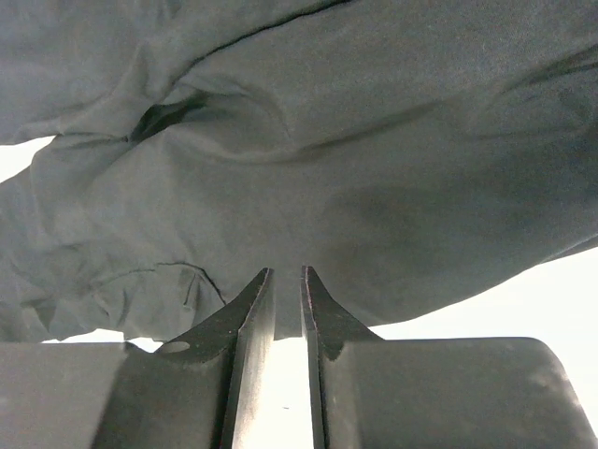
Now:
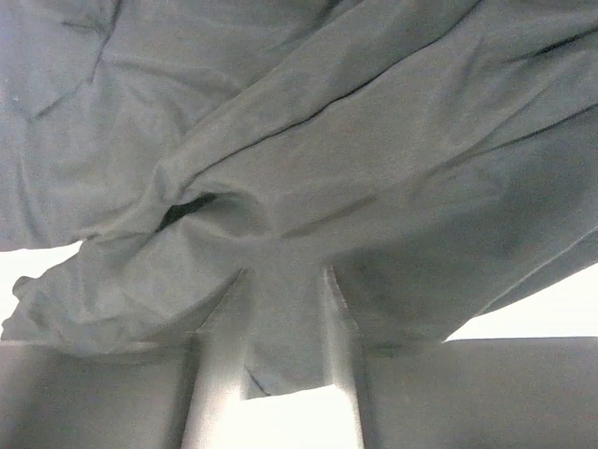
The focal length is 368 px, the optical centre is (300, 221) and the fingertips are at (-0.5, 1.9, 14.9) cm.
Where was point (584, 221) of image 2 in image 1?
out of view
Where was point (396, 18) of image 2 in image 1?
out of view
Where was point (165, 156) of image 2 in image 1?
[154, 32]
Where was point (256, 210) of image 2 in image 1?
[264, 119]
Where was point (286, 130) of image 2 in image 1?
[327, 8]
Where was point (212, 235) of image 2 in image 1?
[202, 151]
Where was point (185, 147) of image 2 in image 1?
[183, 19]
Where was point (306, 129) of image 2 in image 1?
[356, 7]
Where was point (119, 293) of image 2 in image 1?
[82, 216]
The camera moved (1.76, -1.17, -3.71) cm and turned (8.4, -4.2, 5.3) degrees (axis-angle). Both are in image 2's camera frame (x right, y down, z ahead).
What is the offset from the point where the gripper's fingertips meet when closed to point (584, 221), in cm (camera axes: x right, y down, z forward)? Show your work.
Same point in image 1: out of view, so can't triangulate
Estimated depth ≈ 14.3 cm
Right of the camera ≈ 11.3 cm
Down from the camera ≈ 0.0 cm
Offset = (right, down, depth) - fingertips = (11.3, 0.0, 14.3) - (-0.5, 1.9, 14.9) = (11.8, -1.9, -0.6) cm
If I closed now, would that point be between the fingertips? no
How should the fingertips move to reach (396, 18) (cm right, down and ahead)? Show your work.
Same point in image 1: out of view, so can't triangulate
Estimated depth ≈ 14.2 cm
Right of the camera = (x - centre x) · depth / focal length = (396 - 300) · 14.2 / 368 = 3.7 cm
Down from the camera = (y - centre y) · depth / focal length = (18 - 221) · 14.2 / 368 = -7.8 cm
Offset = (right, down, depth) - fingertips = (3.7, -7.8, 14.2) - (-0.5, 1.9, 14.9) = (4.2, -9.7, -0.7) cm
If I closed now, would that point be between the fingertips? no
